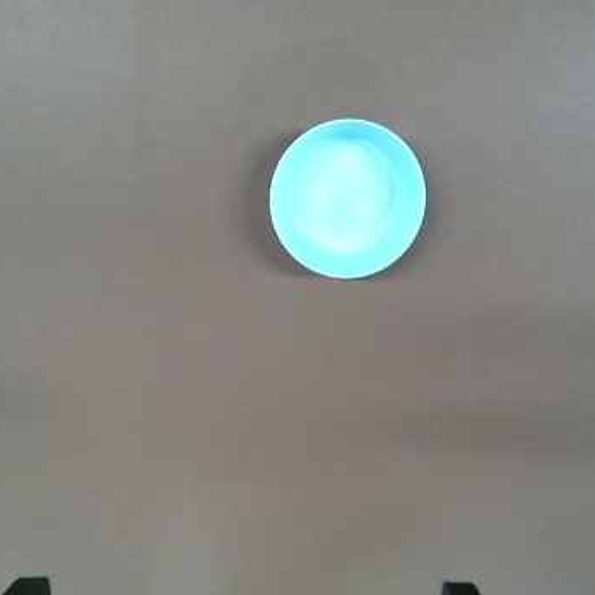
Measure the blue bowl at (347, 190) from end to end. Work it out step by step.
Physical span ≈ 12.3 cm
Edges: (347, 120), (347, 277)
Apparent span = 277 - 120 = 157 px
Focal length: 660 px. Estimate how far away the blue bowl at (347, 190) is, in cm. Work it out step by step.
Depth = focal length · physical span / apparent span = 660 · 12.3 / 157 = 51.7 cm
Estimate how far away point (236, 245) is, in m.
0.557
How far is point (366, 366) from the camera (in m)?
0.591
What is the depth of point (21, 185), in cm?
54.0
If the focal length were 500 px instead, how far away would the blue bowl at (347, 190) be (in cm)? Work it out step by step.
Depth = focal length · physical span / apparent span = 500 · 12.3 / 157 = 39.2 cm
